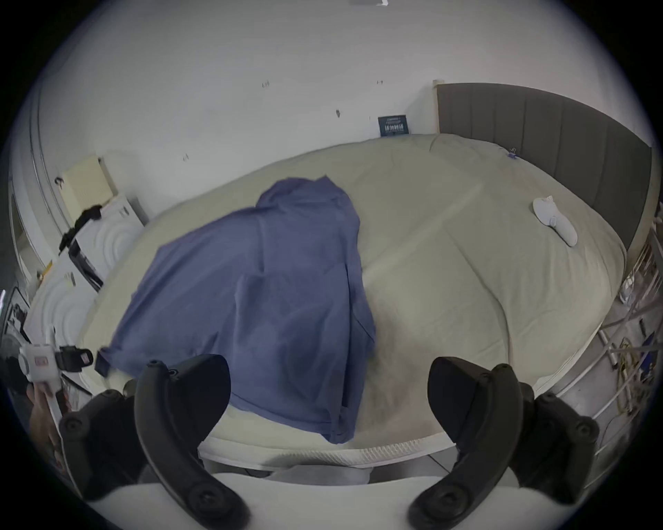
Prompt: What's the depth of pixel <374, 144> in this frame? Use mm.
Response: 775

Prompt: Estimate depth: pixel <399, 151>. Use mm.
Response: 603

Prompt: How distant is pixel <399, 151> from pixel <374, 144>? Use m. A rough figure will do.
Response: 0.23

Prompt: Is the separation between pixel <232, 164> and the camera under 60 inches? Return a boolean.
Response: True

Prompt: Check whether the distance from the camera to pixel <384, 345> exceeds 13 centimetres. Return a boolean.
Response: True

